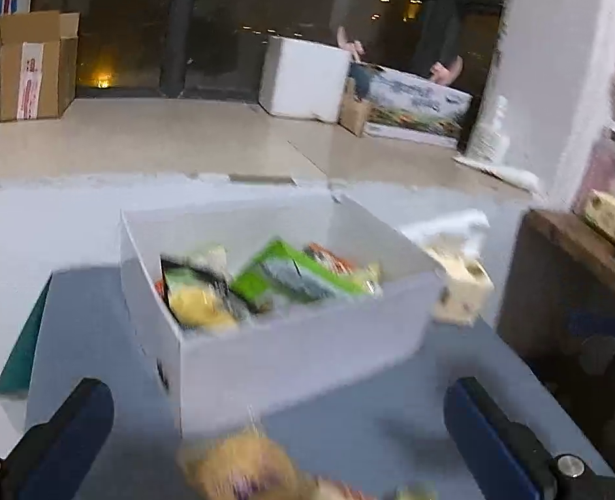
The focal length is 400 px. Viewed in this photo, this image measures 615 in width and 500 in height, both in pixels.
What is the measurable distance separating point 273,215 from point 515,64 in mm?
746

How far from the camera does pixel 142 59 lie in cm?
83.7

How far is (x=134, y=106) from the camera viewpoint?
0.77 meters

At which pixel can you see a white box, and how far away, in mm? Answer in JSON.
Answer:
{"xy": [289, 341], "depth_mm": 299}

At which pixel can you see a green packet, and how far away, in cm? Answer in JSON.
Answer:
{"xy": [289, 275], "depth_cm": 35.0}

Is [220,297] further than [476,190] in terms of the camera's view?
No

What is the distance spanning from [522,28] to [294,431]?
97.6 centimetres

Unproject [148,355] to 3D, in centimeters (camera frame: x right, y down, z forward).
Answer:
(-15.0, 10.0, 35.1)

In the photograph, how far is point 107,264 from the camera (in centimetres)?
48.2

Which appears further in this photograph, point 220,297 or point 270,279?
point 270,279

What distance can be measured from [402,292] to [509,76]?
773mm

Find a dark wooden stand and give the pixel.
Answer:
(589,282)

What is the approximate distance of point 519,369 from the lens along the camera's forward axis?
463mm

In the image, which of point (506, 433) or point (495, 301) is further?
point (495, 301)

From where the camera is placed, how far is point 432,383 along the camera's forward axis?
0.42 m

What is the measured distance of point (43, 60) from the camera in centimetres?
55.2

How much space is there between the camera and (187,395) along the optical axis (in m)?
0.27

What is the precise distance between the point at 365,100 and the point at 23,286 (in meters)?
0.73

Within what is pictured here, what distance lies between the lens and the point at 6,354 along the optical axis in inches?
18.78

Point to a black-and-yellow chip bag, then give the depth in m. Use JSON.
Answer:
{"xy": [198, 298], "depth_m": 0.284}

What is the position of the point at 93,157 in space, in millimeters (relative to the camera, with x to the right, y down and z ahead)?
(-285, -126, 473)
